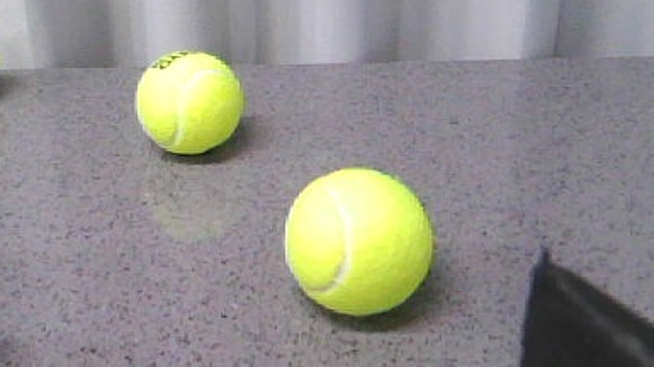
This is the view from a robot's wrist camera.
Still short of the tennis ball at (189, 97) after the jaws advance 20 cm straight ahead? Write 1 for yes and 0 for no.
1
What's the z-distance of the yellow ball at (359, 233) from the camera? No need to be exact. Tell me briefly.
It's roughly 36 cm from the lens.
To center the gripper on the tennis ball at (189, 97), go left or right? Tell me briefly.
Confirmed: left.
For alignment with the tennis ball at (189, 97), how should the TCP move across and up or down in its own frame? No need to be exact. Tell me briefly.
Shift 3 cm left and 10 cm down.
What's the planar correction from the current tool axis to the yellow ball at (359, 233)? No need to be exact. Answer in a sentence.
It's 6 cm right and 11 cm down in the gripper's frame.
